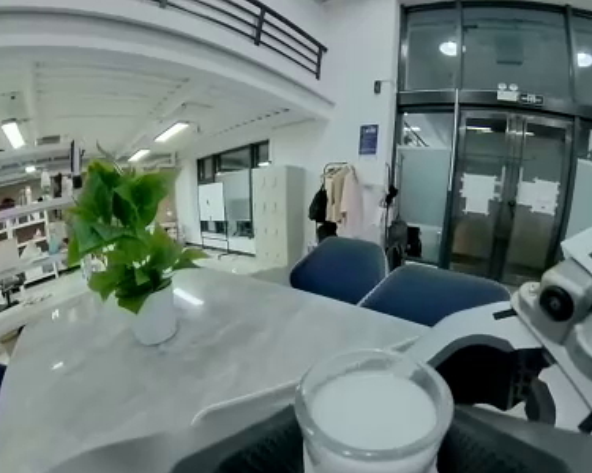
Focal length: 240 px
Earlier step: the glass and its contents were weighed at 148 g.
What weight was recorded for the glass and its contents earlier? The recorded weight was 148 g.
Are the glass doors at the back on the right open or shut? Shut
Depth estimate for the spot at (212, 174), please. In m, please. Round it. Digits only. 6.7
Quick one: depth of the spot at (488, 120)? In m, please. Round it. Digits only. 2.6
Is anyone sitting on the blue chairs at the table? No, they're empty
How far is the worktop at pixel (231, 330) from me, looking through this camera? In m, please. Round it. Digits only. 0.4
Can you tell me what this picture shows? It shows a bright office-like room with a potted green plant on a pale table, blue chairs, a clothes rack, glass doors, and a glass of white contents close to the camera beside robot parts.
